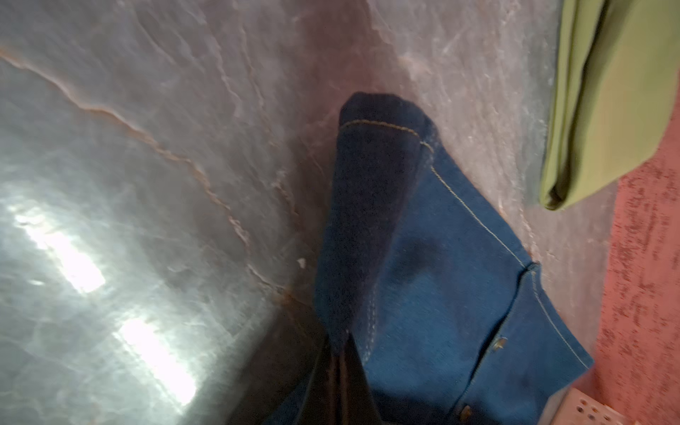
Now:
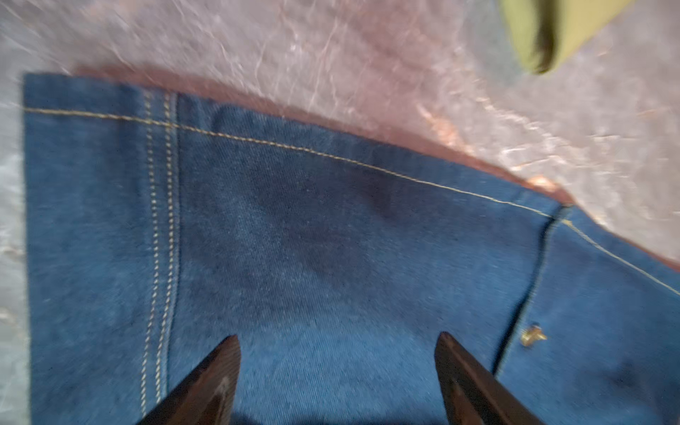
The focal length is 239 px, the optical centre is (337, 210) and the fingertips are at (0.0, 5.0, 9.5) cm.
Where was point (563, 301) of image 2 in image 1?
[515, 325]
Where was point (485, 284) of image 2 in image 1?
[489, 303]
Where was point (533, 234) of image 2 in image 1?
[515, 276]
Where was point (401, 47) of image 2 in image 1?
[505, 163]
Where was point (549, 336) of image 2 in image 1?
[503, 346]
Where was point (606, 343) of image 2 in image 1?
[521, 357]
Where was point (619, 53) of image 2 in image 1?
[567, 213]
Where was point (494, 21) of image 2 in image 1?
[538, 170]
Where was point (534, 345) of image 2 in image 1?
[495, 351]
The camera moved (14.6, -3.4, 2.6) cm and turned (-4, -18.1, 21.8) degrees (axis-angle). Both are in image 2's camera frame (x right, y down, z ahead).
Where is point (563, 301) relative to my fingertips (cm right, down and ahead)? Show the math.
In image 1: (515, 325)
Lens distortion: small
Corrected for the turn = (515, 325) rotated by (4, 18.1, -21.8) degrees = (712, 229)
Disparity in x = 712 - 563 = 149 px
Pixels from centre = 712 - 337 = 375 px
Depth = (focal length * move right - pixels from centre * move ahead) / disparity = (239 * 14.6 - 375 * 2.6) / 149 = (3489.4 - 975) / 149 = 2514.4 / 149 = 16.9 cm
Right of the camera ≈ 16.0 cm
Down from the camera ≈ 6.1 cm
Offset = (right, down, depth) - fingertips = (16.0, 6.1, 16.9) - (0.0, 5.0, 9.5) = (16.0, 1.1, 7.4) cm
Between the fingers? no
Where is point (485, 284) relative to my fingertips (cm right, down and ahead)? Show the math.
In image 1: (489, 303)
Lens distortion: small
Corrected for the turn = (489, 303) rotated by (4, 18.1, -21.8) degrees = (654, 213)
Disparity in x = 654 - 485 = 169 px
Pixels from centre = 654 - 337 = 317 px
Depth = (focal length * move right - pixels from centre * move ahead) / disparity = (239 * 14.6 - 317 * 2.6) / 169 = (3489.4 - 824.2) / 169 = 2665.2 / 169 = 15.8 cm
Right of the camera ≈ 9.8 cm
Down from the camera ≈ 4.6 cm
Offset = (right, down, depth) - fingertips = (9.8, 4.6, 15.8) - (0.0, 5.0, 9.5) = (9.8, -0.4, 6.3) cm
Between the fingers? no
